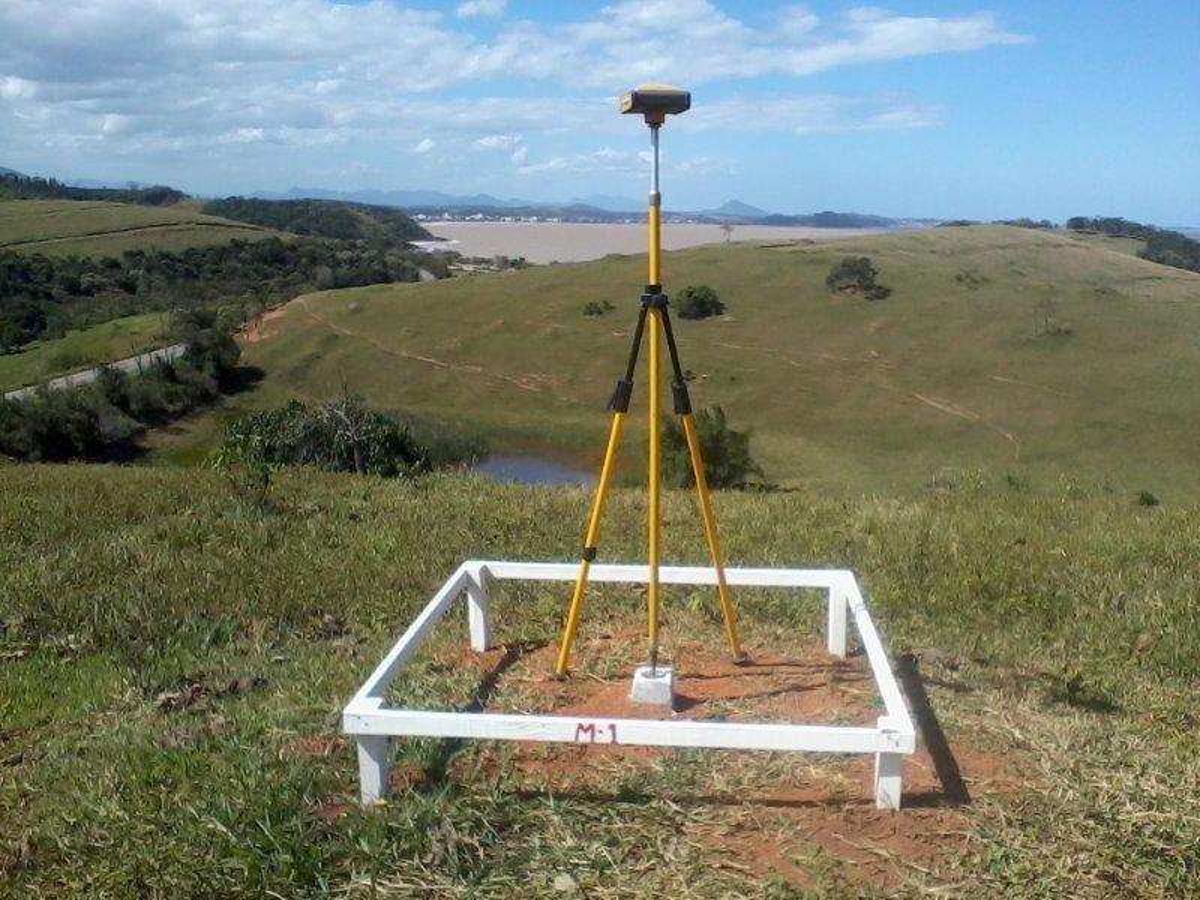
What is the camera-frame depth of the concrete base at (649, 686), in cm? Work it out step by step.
Edges: (630, 686), (674, 686)
True size across the line of sight ≈ 15.6 cm
Size in the image = 674 − 630 = 44 px
Focal length ≈ 1160 px
Distance = focal length × true size / size in the image = 1160 × 15.6 / 44 = 411.3 cm
